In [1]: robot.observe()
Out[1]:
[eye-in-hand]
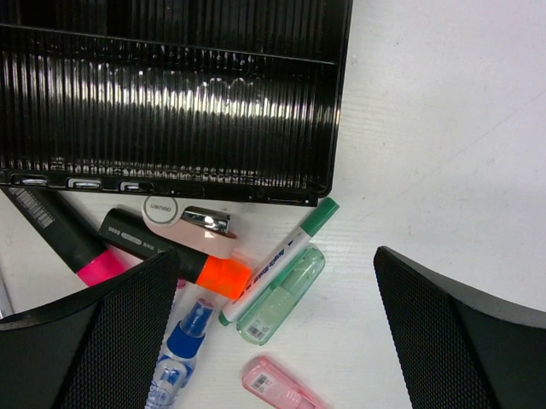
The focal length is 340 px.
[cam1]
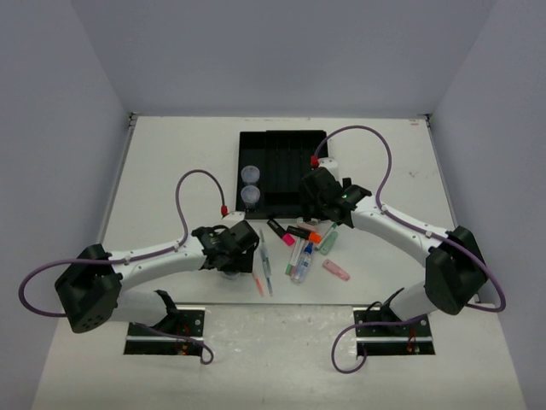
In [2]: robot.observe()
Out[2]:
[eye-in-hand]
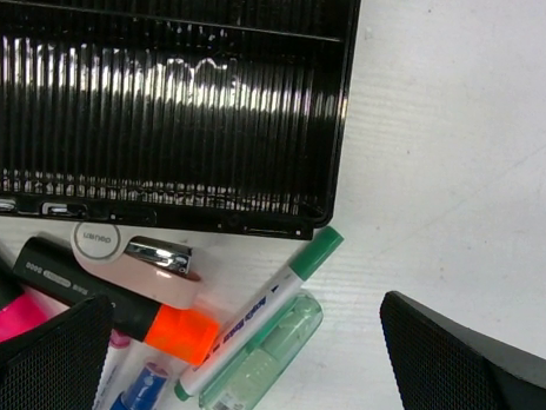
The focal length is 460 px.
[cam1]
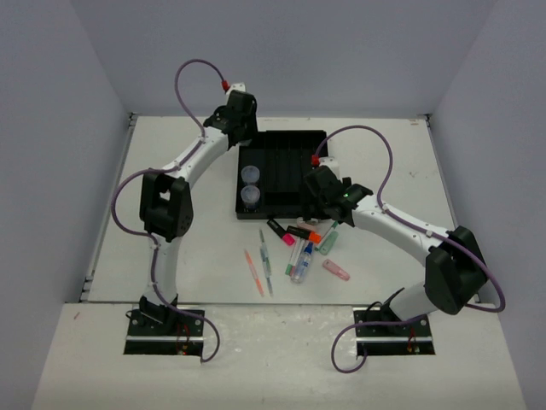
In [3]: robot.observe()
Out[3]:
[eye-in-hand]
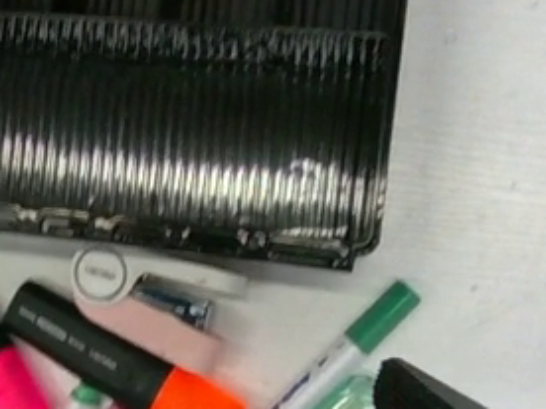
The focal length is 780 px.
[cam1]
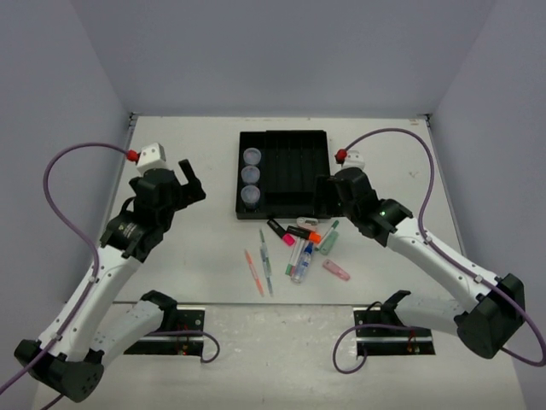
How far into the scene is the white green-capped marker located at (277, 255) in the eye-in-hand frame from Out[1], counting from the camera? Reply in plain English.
The depth is 9.6 inches.
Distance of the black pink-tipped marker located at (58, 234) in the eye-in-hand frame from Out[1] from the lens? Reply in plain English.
Depth: 8.5 inches.
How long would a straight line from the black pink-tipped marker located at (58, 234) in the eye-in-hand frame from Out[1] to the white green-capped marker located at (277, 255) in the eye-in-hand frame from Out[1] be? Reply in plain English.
About 5.7 inches.
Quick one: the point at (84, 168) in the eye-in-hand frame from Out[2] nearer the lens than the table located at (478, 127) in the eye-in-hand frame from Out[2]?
yes
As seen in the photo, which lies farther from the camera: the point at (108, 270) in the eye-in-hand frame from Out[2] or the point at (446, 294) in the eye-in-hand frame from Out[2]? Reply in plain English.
The point at (446, 294) in the eye-in-hand frame from Out[2].
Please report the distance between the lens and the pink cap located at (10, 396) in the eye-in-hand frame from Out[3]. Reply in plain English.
11.8 inches.
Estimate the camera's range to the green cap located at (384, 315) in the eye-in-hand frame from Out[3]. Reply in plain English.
Estimated at 11.8 inches.
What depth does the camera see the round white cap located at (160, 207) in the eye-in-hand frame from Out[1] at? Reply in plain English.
It's 8.2 inches away.
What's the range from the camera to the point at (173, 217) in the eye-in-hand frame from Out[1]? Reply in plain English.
It's roughly 8.3 inches from the lens.
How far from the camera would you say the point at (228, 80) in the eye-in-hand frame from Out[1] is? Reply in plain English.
It's 8.5 inches away.
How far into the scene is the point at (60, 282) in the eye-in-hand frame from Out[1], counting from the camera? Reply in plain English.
Roughly 9.3 inches.
